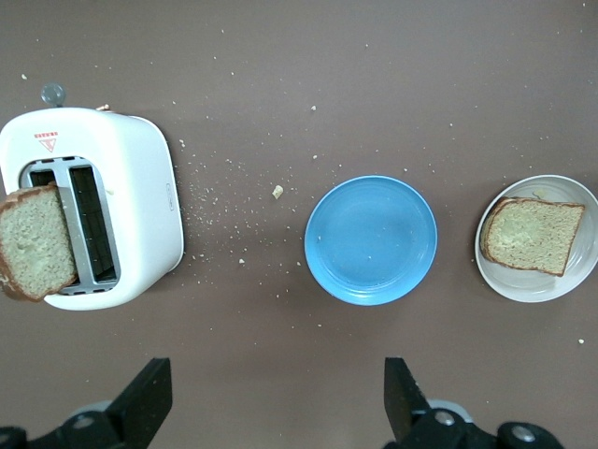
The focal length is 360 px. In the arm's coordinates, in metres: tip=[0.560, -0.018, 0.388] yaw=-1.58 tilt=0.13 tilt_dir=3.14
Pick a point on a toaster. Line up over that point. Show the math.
Toaster: at (106, 159)
Going straight down, the gripper lands at: (294, 212)
Offset right in the image ≈ -0.189 m
Offset up in the image ≈ 0.089 m
Image right, in the arm's axes = (cos(yaw), sin(yaw)) = (cos(-1.58), sin(-1.58)) = (-0.009, -1.000)
Image up, in the arm's axes = (-sin(yaw), cos(yaw)) = (1.000, -0.009)
Move = offset right × image right + offset up × image up = -0.189 × (-0.009, -1.000) + 0.089 × (1.000, -0.009) = (0.091, 0.188) m
Target = tip + move = (0.560, -0.018) + (0.091, 0.188) = (0.651, 0.170) m
Length of the move = √(0.091² + 0.188²) = 0.209 m
Lined up to begin with (within 0.02 m)? 0.209 ≥ 0.02, so no
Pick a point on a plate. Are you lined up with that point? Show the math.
Plate: at (370, 233)
Going straight down, the gripper lands at: (294, 212)
Offset right in the image ≈ 0.114 m
Offset up in the image ≈ -0.035 m
Image right, in the arm's axes = (cos(yaw), sin(yaw)) = (cos(-1.58), sin(-1.58)) = (-0.009, -1.000)
Image up, in the arm's axes = (-sin(yaw), cos(yaw)) = (1.000, -0.009)
Move = offset right × image right + offset up × image up = 0.114 × (-0.009, -1.000) + (-0.035) × (1.000, -0.009) = (-0.036, -0.114) m
Target = tip + move = (0.560, -0.018) + (-0.036, -0.114) = (0.524, -0.132) m
Length of the move = √((-0.036)² + (-0.114)²) = 0.120 m
Lined up (within 0.02 m)? 0.120 ≥ 0.02, so no
